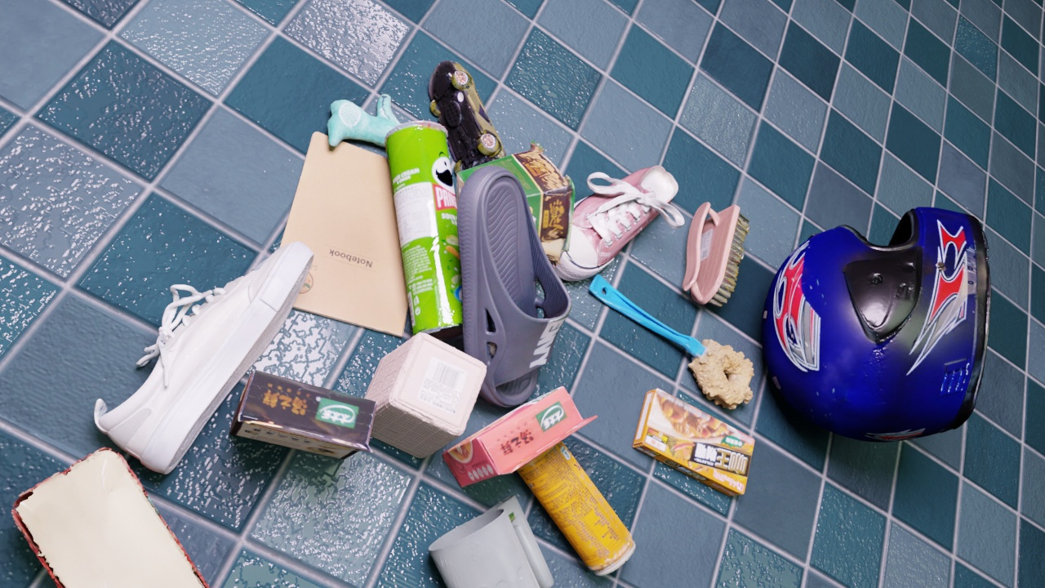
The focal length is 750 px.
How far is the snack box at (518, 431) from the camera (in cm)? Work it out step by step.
Edges: (453, 476), (574, 404)
Actual size across the view: about 14.2 cm
Apparent size = sqrt((574 - 453)^2 + (476 - 404)^2) = 141 px
Depth = focal length * actual size / apparent size = 750 * 14.2 / 141 = 75.5 cm
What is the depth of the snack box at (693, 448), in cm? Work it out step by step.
Edges: (640, 415), (748, 470)
Actual size across the view: about 14.8 cm
Apparent size = sqrt((748 - 640)^2 + (470 - 415)^2) = 121 px
Depth = focal length * actual size / apparent size = 750 * 14.8 / 121 = 91.7 cm
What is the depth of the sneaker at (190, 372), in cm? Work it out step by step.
Edges: (299, 242), (136, 458)
Actual size across the view: about 24.9 cm
Apparent size = sqrt((299 - 136)^2 + (458 - 242)^2) = 271 px
Depth = focal length * actual size / apparent size = 750 * 24.9 / 271 = 68.9 cm
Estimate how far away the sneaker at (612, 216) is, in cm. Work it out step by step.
Edges: (555, 263), (676, 193)
Actual size across the view: about 17.4 cm
Apparent size = sqrt((676 - 555)^2 + (263 - 193)^2) = 140 px
Depth = focal length * actual size / apparent size = 750 * 17.4 / 140 = 93.2 cm
